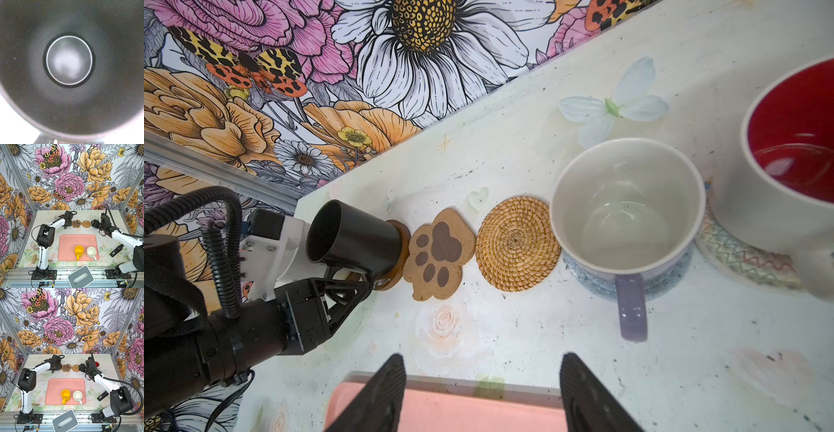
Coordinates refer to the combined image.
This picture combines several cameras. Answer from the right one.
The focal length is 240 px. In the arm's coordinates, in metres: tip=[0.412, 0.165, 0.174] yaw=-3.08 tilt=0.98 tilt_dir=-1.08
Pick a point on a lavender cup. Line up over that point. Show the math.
Lavender cup: at (626, 209)
Going straight down, the gripper lands at: (572, 347)
Offset right in the picture ≈ 0.067 m
Offset up in the picture ≈ 0.111 m
Picture right, in the arm's axes = (cos(yaw), sin(yaw)) = (cos(-3.08), sin(-3.08)) = (-0.998, -0.062)
Picture up, in the arm's axes = (-sin(yaw), cos(yaw)) = (0.062, -0.998)
Move = offset right × picture right + offset up × picture up = 0.067 × (-0.998, -0.062) + 0.111 × (0.062, -0.998) = (-0.060, -0.115) m
Goal = tip + move = (0.412, 0.165) + (-0.060, -0.115) = (0.352, 0.050) m
Length of the move = √((-0.060)² + (-0.115)²) = 0.130 m
Lined up before the move (within 0.02 m)? 0.130 ≥ 0.02, so no
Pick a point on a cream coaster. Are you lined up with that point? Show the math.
Cream coaster: at (742, 262)
Going straight down, the gripper lands at: (572, 347)
Offset right in the picture ≈ 0.131 m
Offset up in the picture ≈ 0.056 m
Picture right, in the arm's axes = (cos(yaw), sin(yaw)) = (cos(-3.08), sin(-3.08)) = (-0.998, -0.062)
Picture up, in the arm's axes = (-sin(yaw), cos(yaw)) = (0.062, -0.998)
Move = offset right × picture right + offset up × picture up = 0.131 × (-0.998, -0.062) + 0.056 × (0.062, -0.998) = (-0.127, -0.064) m
Goal = tip + move = (0.412, 0.165) + (-0.127, -0.064) = (0.285, 0.101) m
Length of the move = √((-0.127)² + (-0.064)²) = 0.142 m
Lined up (within 0.02 m)? 0.142 ≥ 0.02, so no
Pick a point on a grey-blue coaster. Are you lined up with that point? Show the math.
Grey-blue coaster: at (667, 289)
Going straight down, the gripper lands at: (572, 347)
Offset right in the picture ≈ 0.083 m
Offset up in the picture ≈ 0.043 m
Picture right, in the arm's axes = (cos(yaw), sin(yaw)) = (cos(-3.08), sin(-3.08)) = (-0.998, -0.062)
Picture up, in the arm's axes = (-sin(yaw), cos(yaw)) = (0.062, -0.998)
Move = offset right × picture right + offset up × picture up = 0.083 × (-0.998, -0.062) + 0.043 × (0.062, -0.998) = (-0.080, -0.048) m
Goal = tip + move = (0.412, 0.165) + (-0.080, -0.048) = (0.332, 0.117) m
Length of the move = √((-0.080)² + (-0.048)²) = 0.093 m
Lined up (within 0.02 m)? 0.093 ≥ 0.02, so no
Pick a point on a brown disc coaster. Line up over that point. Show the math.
Brown disc coaster: at (399, 262)
Going straight down, the gripper lands at: (572, 347)
Offset right in the picture ≈ -0.235 m
Offset up in the picture ≈ 0.107 m
Picture right, in the arm's axes = (cos(yaw), sin(yaw)) = (cos(-3.08), sin(-3.08)) = (-0.998, -0.062)
Picture up, in the arm's axes = (-sin(yaw), cos(yaw)) = (0.062, -0.998)
Move = offset right × picture right + offset up × picture up = -0.235 × (-0.998, -0.062) + 0.107 × (0.062, -0.998) = (0.241, -0.092) m
Goal = tip + move = (0.412, 0.165) + (0.241, -0.092) = (0.653, 0.073) m
Length of the move = √(0.241² + (-0.092)²) = 0.258 m
Lined up before the move (within 0.02 m)? 0.258 ≥ 0.02, so no
